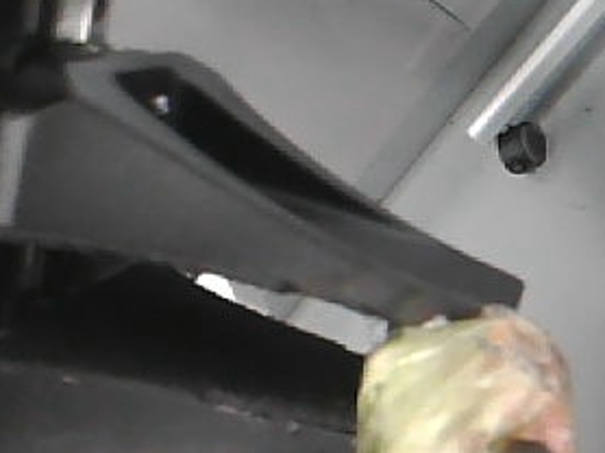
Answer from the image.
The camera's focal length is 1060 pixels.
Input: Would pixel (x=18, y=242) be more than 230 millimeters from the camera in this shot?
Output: Nope.
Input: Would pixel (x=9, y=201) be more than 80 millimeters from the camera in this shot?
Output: Yep.
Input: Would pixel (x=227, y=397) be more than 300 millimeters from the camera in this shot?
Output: Nope.
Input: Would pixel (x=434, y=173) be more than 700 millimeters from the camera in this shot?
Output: Yep.
